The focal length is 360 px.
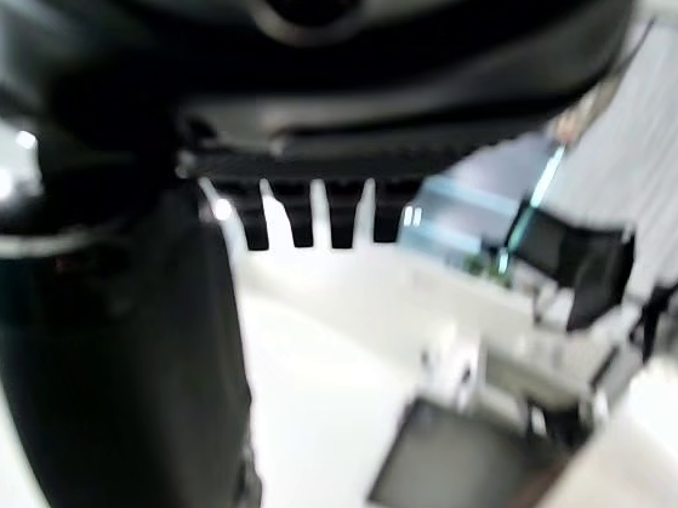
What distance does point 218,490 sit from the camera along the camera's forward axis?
7.9cm

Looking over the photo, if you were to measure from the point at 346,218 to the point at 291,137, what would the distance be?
6.8 cm

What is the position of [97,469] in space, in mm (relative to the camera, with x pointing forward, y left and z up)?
(62, 42, -37)

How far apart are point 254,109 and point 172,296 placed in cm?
3.6

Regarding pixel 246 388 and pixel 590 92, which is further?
pixel 246 388

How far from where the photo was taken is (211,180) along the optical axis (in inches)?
3.07

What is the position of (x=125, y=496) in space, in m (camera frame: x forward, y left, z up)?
(0.064, 0.038, -0.043)

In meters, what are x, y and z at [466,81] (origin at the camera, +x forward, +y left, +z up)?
(0.056, -0.019, 0.026)

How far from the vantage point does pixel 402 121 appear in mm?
62

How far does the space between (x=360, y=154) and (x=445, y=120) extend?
1.7cm

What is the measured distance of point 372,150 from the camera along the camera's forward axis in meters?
0.07

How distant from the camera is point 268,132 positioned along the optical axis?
0.204 feet

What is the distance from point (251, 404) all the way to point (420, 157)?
75mm

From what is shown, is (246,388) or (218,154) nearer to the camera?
(218,154)

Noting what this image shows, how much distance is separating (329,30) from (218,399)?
7.3 centimetres

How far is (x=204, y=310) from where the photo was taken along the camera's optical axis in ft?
0.24

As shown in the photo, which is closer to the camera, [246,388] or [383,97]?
[383,97]

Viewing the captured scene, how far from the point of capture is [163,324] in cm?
6.5

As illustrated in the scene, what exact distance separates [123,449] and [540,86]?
91mm

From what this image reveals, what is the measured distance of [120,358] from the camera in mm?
60

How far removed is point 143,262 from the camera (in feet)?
0.20
